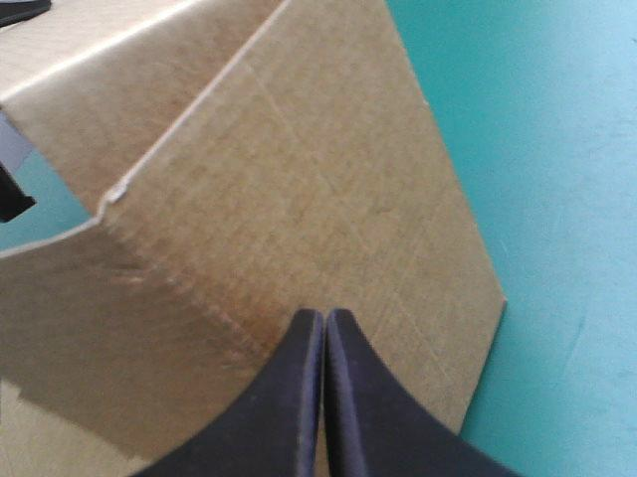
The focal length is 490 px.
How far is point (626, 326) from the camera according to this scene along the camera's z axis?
20.9cm

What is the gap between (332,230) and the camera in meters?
0.133

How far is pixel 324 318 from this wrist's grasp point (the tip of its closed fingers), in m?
0.009

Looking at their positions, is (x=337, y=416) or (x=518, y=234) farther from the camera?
(x=518, y=234)

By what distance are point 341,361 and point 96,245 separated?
5.1 cm

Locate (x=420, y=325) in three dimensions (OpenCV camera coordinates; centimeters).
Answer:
(3.7, 4.0, 17.8)

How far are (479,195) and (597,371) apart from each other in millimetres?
114

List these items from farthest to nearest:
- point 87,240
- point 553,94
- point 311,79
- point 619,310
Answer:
point 553,94
point 619,310
point 311,79
point 87,240

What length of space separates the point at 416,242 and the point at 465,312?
57mm

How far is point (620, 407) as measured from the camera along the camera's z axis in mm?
194

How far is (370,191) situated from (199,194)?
0.060m

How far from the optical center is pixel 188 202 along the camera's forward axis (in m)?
0.098

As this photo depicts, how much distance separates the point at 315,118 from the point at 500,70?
0.852 feet

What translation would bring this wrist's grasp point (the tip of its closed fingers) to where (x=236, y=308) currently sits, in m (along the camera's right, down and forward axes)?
(-0.020, -0.011, -0.012)

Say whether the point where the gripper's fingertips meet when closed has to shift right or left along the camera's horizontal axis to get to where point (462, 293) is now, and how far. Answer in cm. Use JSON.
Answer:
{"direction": "right", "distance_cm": 5.8}

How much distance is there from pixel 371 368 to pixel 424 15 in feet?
1.304

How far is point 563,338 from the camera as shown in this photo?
8.63 inches

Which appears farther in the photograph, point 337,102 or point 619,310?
point 619,310

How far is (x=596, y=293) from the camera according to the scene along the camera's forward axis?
0.223 meters

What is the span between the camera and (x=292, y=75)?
0.379 ft

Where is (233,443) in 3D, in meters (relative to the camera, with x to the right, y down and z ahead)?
(-0.011, 0.030, 0.066)

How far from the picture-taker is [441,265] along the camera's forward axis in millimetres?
185

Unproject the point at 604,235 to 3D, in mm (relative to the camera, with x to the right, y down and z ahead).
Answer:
(136, 9, 236)

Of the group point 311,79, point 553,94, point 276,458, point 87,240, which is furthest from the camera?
point 553,94

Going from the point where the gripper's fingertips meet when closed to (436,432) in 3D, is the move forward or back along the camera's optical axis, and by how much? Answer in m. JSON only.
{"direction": "back", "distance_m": 0.052}

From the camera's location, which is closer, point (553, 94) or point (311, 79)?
point (311, 79)

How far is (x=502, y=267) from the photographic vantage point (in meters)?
0.254
